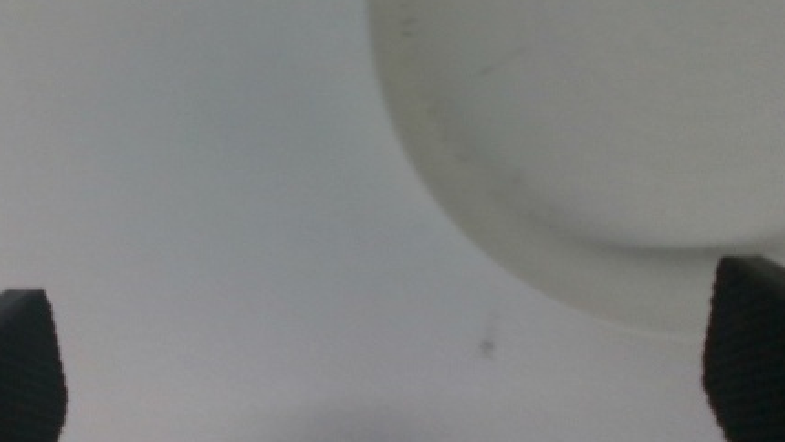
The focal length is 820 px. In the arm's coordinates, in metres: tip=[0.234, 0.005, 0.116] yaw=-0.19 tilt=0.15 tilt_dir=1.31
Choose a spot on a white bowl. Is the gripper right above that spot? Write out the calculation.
White bowl: at (658, 42)
Spot straight below the gripper: (358, 146)
Error right in the picture ~ 0.081 m
Error up in the picture ~ 0.026 m
Picture right, in the arm's axes = (cos(yaw), sin(yaw)) = (cos(-0.19), sin(-0.19)) = (0.982, -0.189)
Picture up, in the arm's axes = (-sin(yaw), cos(yaw)) = (0.189, 0.982)
Move = error right * picture right + error up * picture up = 0.081 * (0.982, -0.189) + 0.026 * (0.189, 0.982) = (0.084, 0.010) m
Target = tip + move = (0.234, 0.005) + (0.084, 0.010) = (0.318, 0.015) m
Distance to move = sqrt(0.084**2 + 0.010**2) = 0.085 m
Lined up (within 0.02 m)? 0.085 >= 0.02, so no
